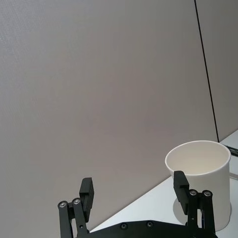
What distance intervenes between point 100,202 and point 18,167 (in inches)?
6.19

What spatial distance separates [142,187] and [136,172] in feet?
0.133

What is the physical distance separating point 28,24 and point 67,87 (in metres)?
0.100

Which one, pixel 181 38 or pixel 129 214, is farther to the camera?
pixel 181 38

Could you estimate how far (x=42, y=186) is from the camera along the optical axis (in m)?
0.314

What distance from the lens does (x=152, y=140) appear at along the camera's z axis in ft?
1.306

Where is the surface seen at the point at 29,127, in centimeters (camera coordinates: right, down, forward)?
(-13.3, 1.2, 29.3)

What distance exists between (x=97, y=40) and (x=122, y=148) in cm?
19.4

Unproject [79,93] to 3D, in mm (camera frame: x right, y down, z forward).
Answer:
(-65, -42, 319)

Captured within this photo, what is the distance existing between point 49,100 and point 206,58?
1.145 feet

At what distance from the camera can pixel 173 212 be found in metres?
0.341

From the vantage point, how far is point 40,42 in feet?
0.930

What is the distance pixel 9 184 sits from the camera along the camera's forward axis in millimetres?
291

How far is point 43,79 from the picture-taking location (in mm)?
292

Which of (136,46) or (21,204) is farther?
(136,46)

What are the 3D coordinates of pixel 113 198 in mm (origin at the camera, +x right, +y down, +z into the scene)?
(-10, 151, 376)

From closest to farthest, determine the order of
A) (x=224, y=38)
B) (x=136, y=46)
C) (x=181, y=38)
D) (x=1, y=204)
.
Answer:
1. (x=1, y=204)
2. (x=136, y=46)
3. (x=181, y=38)
4. (x=224, y=38)

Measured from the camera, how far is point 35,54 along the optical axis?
283 millimetres

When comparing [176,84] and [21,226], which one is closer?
[21,226]

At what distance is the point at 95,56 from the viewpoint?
323 mm

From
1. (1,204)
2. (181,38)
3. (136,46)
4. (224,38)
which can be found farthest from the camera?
(224,38)

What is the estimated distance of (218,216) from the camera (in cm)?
26.7

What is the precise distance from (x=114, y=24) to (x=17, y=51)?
0.519ft
